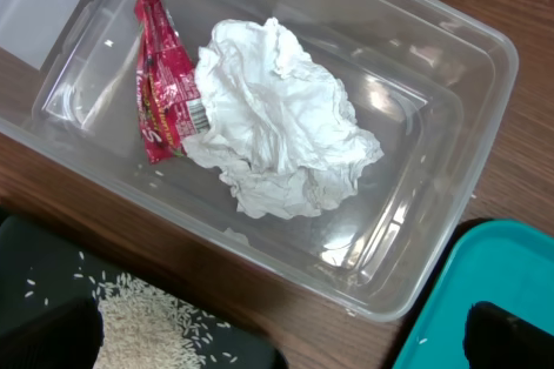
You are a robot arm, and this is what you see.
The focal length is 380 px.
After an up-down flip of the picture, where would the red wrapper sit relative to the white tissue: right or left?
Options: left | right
left

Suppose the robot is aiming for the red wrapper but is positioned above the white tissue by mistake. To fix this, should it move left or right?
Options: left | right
left

